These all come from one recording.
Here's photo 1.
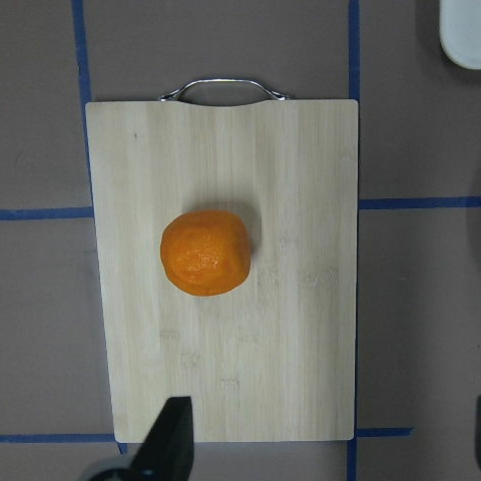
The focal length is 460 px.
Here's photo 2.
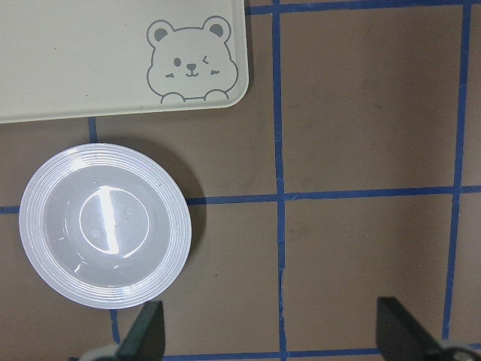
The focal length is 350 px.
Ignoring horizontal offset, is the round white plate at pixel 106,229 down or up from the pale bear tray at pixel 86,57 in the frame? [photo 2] down
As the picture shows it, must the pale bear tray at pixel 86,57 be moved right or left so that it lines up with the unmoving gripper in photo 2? right
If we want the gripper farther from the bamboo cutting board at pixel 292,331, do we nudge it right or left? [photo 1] right
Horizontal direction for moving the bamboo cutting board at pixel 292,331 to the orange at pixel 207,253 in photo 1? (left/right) left
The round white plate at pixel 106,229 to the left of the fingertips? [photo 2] yes
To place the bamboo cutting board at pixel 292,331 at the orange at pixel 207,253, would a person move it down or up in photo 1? up
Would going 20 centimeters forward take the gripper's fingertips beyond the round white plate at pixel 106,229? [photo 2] no
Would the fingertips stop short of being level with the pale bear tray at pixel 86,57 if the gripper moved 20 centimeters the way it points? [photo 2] yes
